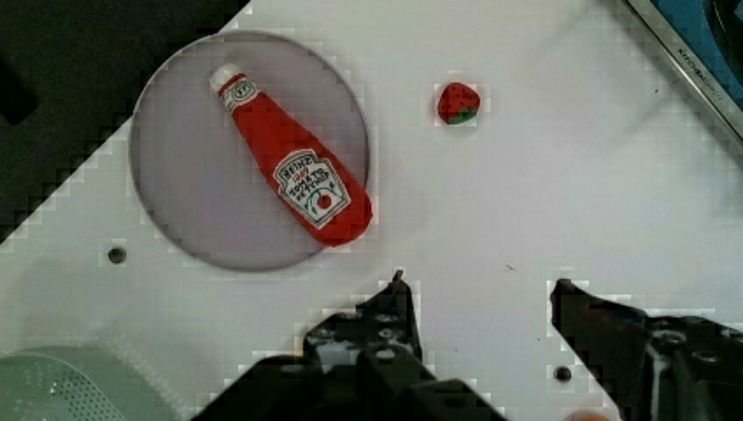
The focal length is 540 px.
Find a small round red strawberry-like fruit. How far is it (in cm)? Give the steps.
Location: (458, 102)
Edges: (449, 124), (467, 86)
Size in the image = sqrt((467 - 449)^2 + (124 - 86)^2) = 42 px
Actual size ≈ 4.3 cm
Depth = focal length * actual size / size in the image = 540 * 4.3 / 42 = 55.3 cm
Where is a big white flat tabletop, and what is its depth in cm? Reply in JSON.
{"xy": [526, 202], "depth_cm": 56.4}
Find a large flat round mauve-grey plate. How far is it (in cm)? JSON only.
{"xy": [184, 211], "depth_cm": 53.3}
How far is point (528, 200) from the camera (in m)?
0.564
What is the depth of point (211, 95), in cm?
53.5
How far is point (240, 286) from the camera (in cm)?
54.8
